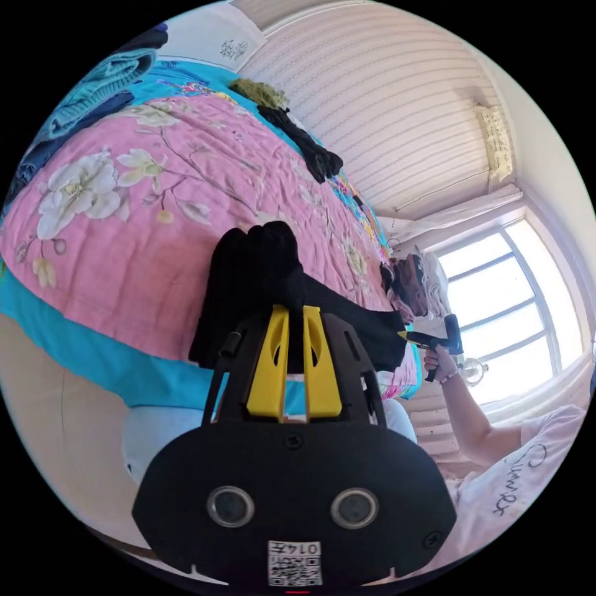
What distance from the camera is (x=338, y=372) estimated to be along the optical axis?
75mm

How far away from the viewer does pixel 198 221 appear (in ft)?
0.58

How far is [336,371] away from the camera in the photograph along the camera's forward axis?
0.249 feet

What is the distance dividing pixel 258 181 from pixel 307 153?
0.58 metres

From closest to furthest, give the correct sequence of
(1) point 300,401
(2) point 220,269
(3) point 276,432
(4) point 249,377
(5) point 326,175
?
(3) point 276,432, (4) point 249,377, (2) point 220,269, (1) point 300,401, (5) point 326,175

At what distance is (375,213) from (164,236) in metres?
2.35

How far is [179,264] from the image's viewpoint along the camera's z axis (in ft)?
0.50

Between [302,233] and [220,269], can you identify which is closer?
[220,269]

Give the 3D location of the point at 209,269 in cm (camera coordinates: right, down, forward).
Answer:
(-10.2, -4.0, 17.7)

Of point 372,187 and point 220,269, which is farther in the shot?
point 372,187

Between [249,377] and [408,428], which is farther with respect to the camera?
[408,428]

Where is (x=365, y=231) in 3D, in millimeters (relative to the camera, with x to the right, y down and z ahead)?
(386, -447, 961)

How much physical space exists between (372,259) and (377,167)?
147.3 cm

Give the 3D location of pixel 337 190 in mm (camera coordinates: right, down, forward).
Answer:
(200, -637, 837)

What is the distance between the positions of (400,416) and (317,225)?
0.68 m

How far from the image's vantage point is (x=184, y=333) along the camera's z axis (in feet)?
0.47

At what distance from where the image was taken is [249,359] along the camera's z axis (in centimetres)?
7.8

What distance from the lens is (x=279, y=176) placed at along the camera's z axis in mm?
364

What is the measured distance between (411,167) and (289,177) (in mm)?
1885

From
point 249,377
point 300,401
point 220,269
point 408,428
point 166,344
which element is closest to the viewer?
point 249,377

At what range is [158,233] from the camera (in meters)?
0.14

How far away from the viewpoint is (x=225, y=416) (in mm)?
55

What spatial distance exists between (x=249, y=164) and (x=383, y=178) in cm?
194.3
